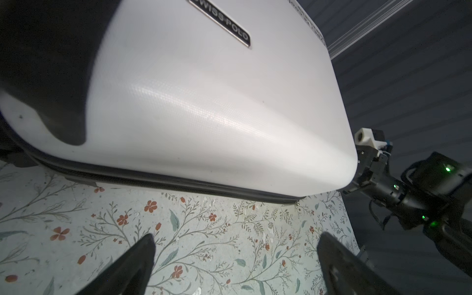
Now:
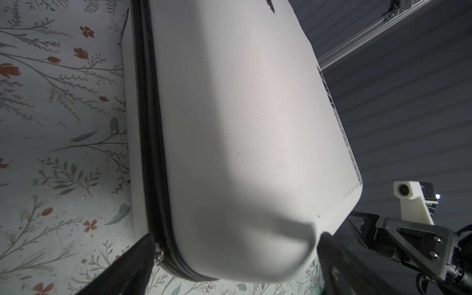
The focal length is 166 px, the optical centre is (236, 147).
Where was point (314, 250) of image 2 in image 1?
moved
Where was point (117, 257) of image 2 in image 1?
[121, 216]
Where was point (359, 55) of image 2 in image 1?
[385, 30]
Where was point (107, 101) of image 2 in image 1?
hidden
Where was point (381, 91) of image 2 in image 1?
[413, 68]
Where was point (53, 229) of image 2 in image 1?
[70, 187]
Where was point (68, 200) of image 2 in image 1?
hidden
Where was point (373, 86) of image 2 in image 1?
[403, 63]
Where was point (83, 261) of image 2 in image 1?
[93, 215]
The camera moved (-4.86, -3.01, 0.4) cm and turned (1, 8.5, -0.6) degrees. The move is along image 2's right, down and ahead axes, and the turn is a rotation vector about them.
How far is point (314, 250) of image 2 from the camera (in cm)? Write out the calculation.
Same point in image 1: it moved, so can't triangulate
Depth by eye: about 9.6 cm
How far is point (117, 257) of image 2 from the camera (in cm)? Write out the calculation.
Same point in image 1: (121, 216)
Lens distortion: small, but non-square pixels can throw off triangulation
Depth by eye: about 19.0 cm
